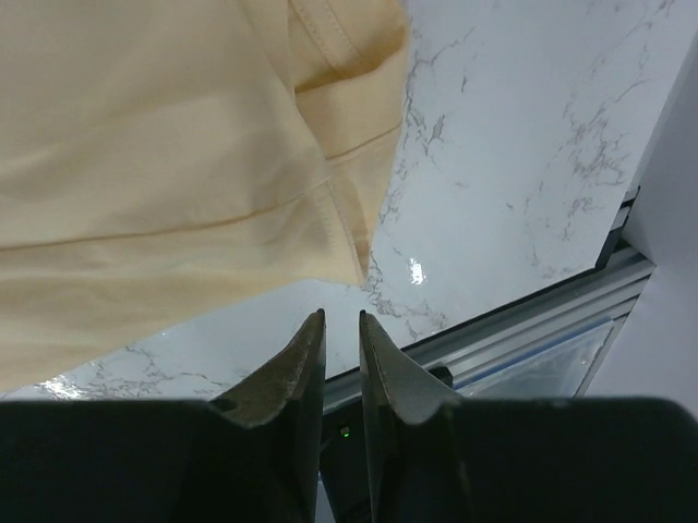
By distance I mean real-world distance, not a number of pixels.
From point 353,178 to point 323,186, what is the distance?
0.031 metres

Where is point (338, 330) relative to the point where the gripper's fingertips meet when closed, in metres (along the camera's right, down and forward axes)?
(-0.003, 0.022, 0.122)

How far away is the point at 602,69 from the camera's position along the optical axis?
206mm

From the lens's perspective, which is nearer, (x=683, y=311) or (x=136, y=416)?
(x=136, y=416)

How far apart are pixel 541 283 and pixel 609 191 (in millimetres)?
83

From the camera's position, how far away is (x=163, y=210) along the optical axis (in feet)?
0.484

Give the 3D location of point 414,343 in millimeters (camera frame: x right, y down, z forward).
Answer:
(52, 62, 325)

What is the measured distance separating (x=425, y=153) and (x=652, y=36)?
0.124 meters

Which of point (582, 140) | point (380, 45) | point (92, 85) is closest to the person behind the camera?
point (92, 85)

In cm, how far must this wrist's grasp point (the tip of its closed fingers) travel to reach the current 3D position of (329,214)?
4.1

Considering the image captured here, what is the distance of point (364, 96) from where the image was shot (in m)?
0.162

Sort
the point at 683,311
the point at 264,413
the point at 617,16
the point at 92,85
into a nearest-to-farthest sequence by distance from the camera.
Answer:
the point at 264,413
the point at 92,85
the point at 617,16
the point at 683,311

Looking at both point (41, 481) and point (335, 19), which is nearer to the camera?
point (41, 481)

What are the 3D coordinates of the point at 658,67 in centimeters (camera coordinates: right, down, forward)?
(16.1, -10.2, 21.9)

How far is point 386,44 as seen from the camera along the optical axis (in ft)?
0.512

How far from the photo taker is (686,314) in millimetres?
371

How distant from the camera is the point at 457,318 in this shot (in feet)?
1.036

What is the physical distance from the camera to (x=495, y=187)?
9.26 inches

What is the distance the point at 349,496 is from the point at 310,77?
284mm

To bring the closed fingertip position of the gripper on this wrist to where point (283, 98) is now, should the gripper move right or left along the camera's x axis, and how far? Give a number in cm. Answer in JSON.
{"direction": "left", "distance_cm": 2.0}

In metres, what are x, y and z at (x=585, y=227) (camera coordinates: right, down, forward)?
(0.166, -0.025, 0.296)

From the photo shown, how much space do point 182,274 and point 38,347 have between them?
6.3 cm

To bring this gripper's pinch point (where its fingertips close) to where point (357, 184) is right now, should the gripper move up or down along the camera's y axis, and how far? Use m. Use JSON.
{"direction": "up", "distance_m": 0.054}

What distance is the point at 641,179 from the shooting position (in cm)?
35.2

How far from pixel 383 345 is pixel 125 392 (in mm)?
191

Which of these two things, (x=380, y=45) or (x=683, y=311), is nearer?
(x=380, y=45)

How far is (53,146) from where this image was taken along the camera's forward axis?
13.2 centimetres
